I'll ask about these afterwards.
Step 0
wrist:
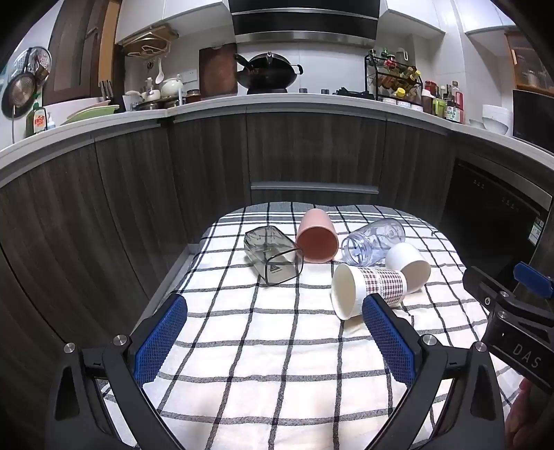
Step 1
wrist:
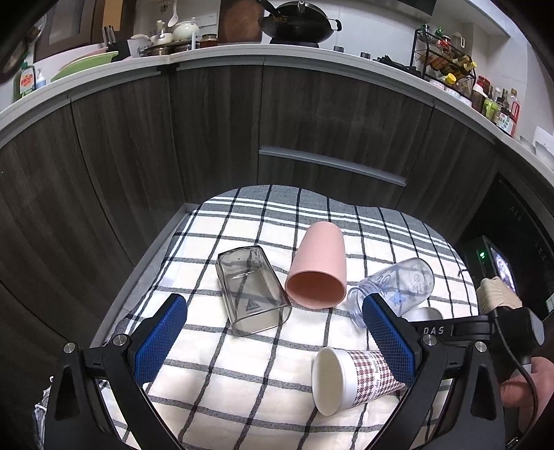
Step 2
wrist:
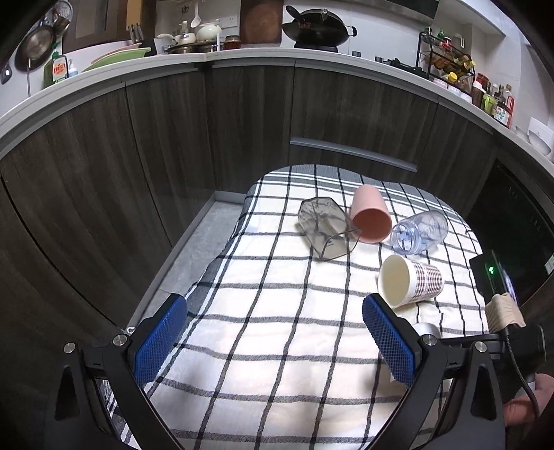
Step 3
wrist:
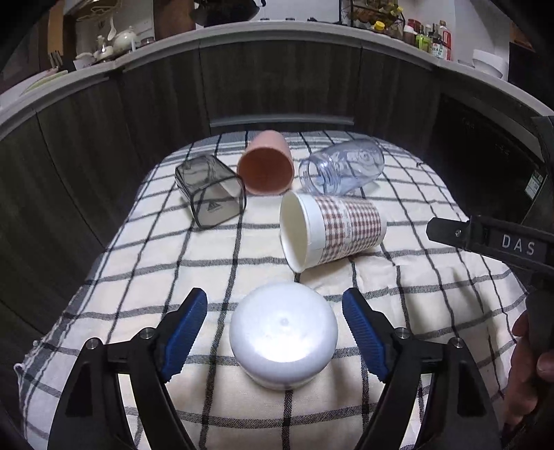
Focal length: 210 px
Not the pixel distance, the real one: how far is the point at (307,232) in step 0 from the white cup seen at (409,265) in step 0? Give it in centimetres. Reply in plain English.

I'd say 17.3 cm.

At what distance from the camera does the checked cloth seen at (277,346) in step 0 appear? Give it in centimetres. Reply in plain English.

The camera is 23.0 cm from the checked cloth seen at (277,346) in step 0.

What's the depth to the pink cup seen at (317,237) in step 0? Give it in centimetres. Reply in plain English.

The depth is 35.2 cm.

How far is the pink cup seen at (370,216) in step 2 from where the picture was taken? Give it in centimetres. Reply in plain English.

It's about 33.0 cm away.

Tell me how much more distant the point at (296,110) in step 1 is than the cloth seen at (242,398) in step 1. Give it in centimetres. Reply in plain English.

By about 45.9 cm.

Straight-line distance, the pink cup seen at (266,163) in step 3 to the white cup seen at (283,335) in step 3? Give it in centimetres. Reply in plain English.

That's roughly 21.8 cm.

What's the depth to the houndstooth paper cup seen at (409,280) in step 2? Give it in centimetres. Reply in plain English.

Roughly 22.2 cm.

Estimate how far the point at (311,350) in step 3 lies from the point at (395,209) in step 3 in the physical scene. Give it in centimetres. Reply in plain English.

Looks like 25.2 cm.

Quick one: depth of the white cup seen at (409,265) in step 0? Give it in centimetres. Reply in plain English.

It's 26.3 cm away.

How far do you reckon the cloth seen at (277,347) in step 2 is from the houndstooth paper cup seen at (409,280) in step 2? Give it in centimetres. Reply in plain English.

About 18.0 cm.

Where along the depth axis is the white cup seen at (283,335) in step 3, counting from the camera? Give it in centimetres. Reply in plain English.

Depth: 10.0 cm.

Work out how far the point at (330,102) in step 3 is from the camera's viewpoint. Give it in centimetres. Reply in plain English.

70.1 cm.

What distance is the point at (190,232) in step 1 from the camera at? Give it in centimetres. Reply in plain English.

Estimated at 34.4 cm.

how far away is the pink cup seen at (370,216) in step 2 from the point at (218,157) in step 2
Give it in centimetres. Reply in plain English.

Estimated: 87.0 cm.

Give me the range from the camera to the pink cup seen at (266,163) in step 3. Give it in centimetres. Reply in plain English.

The camera is 26.3 cm from the pink cup seen at (266,163) in step 3.

